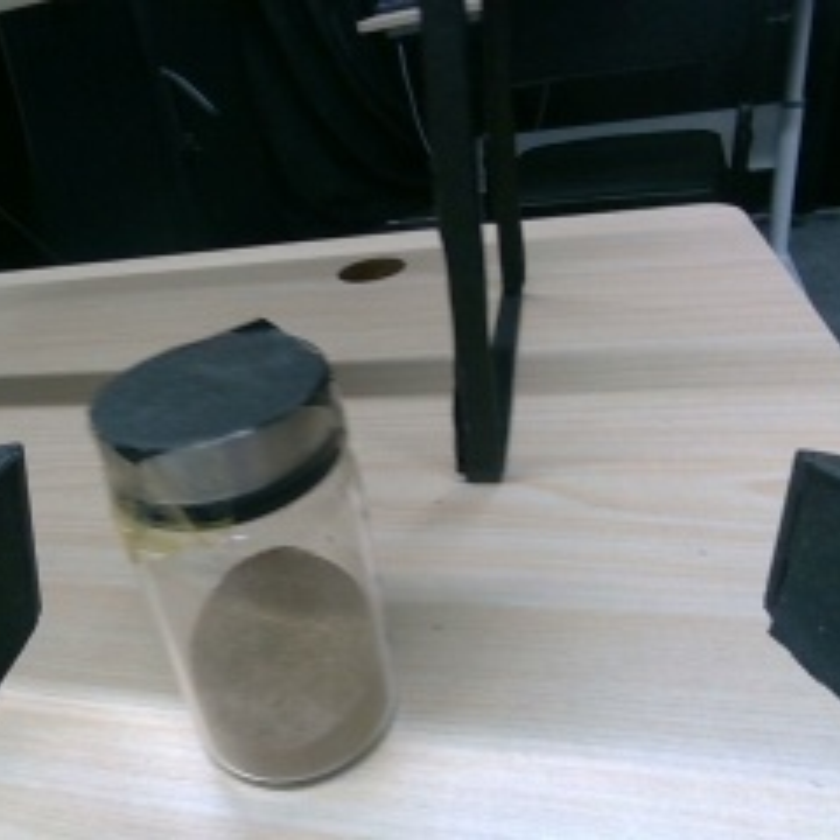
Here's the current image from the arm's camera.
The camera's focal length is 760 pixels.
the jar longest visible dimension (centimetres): 11.4
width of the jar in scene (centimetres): 5.2
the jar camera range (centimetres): 15.4
